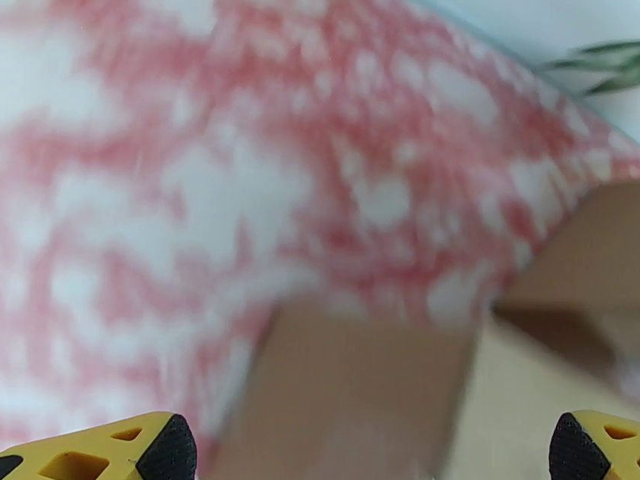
### Depth of the box seen at (354, 408) from the viewer? Answer in a sentence.
That's 19.7 cm.

